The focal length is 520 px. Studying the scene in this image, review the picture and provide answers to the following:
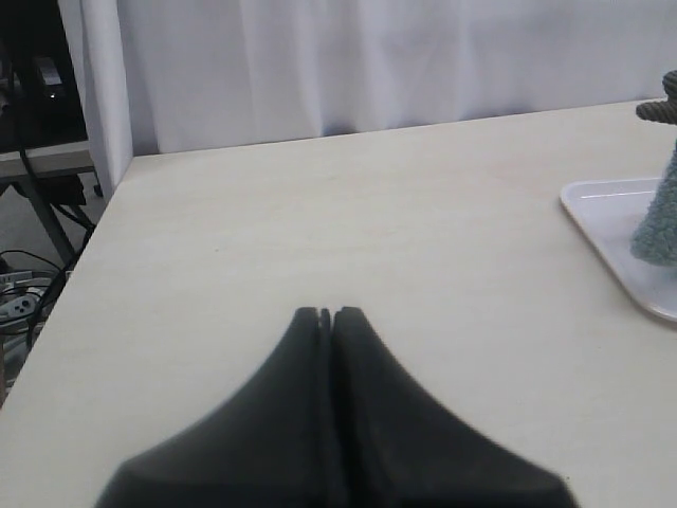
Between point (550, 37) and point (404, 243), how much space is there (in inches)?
14.35

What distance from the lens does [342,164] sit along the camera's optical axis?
23.78 inches

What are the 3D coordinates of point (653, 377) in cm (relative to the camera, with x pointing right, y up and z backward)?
(19.7, -9.1, -32.7)

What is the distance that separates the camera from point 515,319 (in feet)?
1.239

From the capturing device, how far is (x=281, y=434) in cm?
6.6

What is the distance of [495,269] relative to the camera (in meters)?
0.425

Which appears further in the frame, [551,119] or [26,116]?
[26,116]

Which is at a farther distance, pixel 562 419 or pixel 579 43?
pixel 579 43

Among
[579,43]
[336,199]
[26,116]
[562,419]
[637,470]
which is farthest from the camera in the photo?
[26,116]

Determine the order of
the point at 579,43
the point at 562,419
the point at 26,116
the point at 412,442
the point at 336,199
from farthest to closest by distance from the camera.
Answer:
the point at 26,116
the point at 579,43
the point at 336,199
the point at 562,419
the point at 412,442

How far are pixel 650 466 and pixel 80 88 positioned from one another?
0.617 meters

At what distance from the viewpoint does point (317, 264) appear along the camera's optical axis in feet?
1.474

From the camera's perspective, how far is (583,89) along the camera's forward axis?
2.246 ft

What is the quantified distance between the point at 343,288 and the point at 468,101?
14.63 inches

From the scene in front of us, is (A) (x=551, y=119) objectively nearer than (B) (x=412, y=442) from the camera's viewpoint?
No

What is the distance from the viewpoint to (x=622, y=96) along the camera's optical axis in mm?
697

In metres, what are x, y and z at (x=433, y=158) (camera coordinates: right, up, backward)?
(0.112, 0.083, -0.602)

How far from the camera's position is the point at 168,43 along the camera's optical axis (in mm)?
589

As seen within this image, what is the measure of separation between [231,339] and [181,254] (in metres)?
0.129

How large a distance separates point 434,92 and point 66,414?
1.730ft

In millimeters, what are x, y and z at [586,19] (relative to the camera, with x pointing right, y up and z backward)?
(302, 255, -635)

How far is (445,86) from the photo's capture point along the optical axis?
0.658 metres

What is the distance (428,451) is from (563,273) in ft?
1.283
